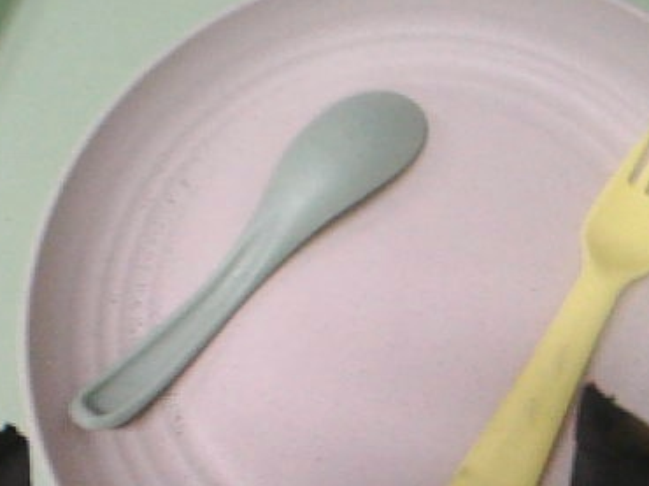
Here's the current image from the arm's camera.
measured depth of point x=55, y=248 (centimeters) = 26.8
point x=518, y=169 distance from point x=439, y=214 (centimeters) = 3.0
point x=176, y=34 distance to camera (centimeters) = 33.2
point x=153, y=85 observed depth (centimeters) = 28.9
